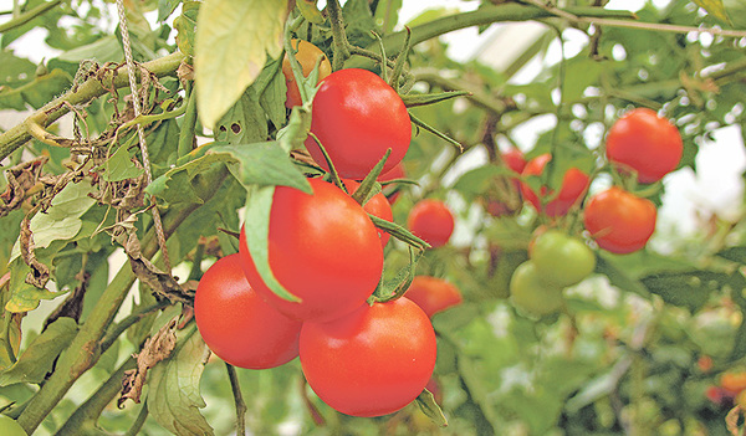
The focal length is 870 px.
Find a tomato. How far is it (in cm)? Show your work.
Location: (318, 252)
Opposite edges: (308, 180), (328, 318)
Span in the image = √((328 − 308)² + (318 − 180)²) = 139 px
Actual span ≈ 5.8 cm
Distance from the camera = focal length × actual span / span in the image = 870 × 5.8 / 139 = 36.3 cm
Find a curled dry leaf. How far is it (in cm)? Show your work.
Location: (148, 362)
Opposite edges: (118, 406), (177, 318)
Span in the image = √((177 − 118)² + (406 − 318)²) = 106 px
Actual span ≈ 5.7 cm
Distance from the camera = focal length × actual span / span in the image = 870 × 5.7 / 106 = 46.8 cm
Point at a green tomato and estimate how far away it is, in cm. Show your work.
Location: (561, 258)
Opposite edges: (531, 246), (592, 271)
Span in the image = √((592 − 531)² + (271 − 246)²) = 66 px
Actual span ≈ 5.7 cm
Distance from the camera = focal length × actual span / span in the image = 870 × 5.7 / 66 = 75.1 cm
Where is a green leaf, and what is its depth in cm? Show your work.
Location: (260, 237)
Opposite edges: (254, 186), (277, 296)
Span in the image = √((277 − 254)² + (296 − 186)²) = 112 px
Actual span ≈ 4.3 cm
Distance from the camera = focal length × actual span / span in the image = 870 × 4.3 / 112 = 33.4 cm
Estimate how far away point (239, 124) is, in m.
0.444
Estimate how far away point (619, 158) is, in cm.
78.7
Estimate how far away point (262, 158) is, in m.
0.349
